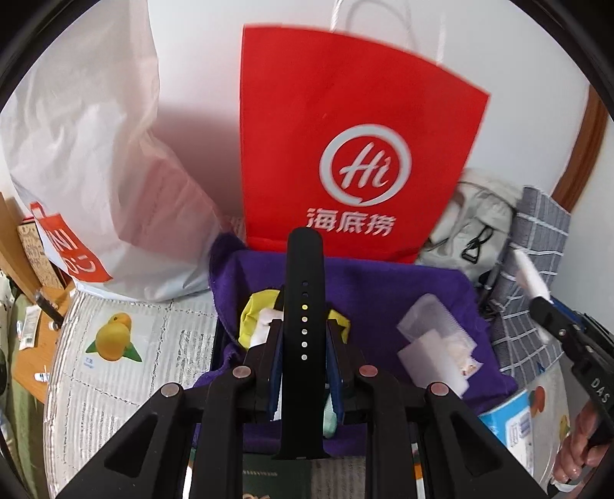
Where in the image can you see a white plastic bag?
(85,161)

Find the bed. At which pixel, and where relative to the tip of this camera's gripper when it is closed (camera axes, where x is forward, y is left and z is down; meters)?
(115, 384), offset (0.044, 0.207, 0.095)

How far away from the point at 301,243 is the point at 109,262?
0.538 feet

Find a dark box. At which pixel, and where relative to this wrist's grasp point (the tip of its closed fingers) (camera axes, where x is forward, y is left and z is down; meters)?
(216, 346), offset (0.067, 0.079, 0.038)

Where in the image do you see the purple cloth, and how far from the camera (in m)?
(384, 284), 0.293 m

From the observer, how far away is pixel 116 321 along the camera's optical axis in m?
0.218

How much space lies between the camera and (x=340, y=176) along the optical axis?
20.3 cm

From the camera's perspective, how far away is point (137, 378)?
18.7 centimetres

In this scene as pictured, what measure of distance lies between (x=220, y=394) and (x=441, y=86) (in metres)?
0.252

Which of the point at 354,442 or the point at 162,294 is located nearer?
the point at 354,442

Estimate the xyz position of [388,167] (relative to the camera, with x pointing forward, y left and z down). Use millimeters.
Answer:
(194, -78, -91)

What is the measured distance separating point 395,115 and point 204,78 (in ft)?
0.762

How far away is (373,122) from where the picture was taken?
163 millimetres

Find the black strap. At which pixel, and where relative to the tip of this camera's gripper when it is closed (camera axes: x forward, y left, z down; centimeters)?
[303, 338], offset (-2.1, -0.1, 0.0)

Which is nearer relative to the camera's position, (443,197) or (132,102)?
(132,102)

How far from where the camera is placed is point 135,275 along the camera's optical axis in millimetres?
183

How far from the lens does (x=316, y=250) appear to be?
0.432ft

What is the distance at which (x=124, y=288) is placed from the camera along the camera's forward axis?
0.632 feet

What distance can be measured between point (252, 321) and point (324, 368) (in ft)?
0.427

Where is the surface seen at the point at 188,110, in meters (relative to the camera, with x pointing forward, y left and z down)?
(0.234, 0.150, -0.206)

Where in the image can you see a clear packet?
[434, 346]

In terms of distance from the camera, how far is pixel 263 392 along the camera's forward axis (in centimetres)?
7.2

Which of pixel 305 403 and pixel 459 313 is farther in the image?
pixel 459 313
